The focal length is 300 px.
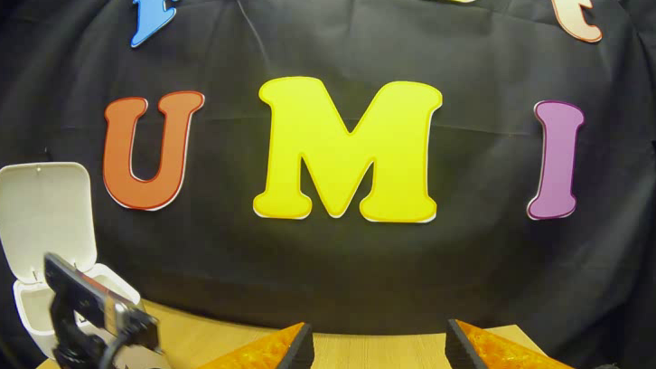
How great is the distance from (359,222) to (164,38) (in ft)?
2.921

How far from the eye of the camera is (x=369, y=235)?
656 millimetres

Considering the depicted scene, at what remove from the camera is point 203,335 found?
65.7 cm

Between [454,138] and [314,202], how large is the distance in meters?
0.361

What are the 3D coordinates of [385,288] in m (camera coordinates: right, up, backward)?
(0.134, -0.288, -0.666)

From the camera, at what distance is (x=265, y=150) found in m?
0.680

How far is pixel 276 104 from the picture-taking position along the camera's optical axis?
66.5 centimetres

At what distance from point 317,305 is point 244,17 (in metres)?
0.909

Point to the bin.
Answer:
[28, 307]

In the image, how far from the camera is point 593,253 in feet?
1.866

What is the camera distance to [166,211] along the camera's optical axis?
71.0 cm

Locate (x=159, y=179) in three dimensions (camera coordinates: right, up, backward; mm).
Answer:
(-469, 21, -712)

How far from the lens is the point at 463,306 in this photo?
2.131ft

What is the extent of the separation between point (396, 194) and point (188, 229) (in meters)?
0.540

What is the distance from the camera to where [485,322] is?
646 mm
